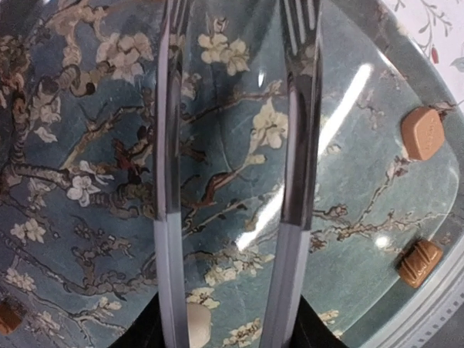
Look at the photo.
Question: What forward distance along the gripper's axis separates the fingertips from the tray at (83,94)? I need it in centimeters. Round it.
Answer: 5 centimeters

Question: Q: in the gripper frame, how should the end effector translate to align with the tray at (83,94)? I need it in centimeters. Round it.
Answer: 7 centimeters to the left, 7 centimeters up

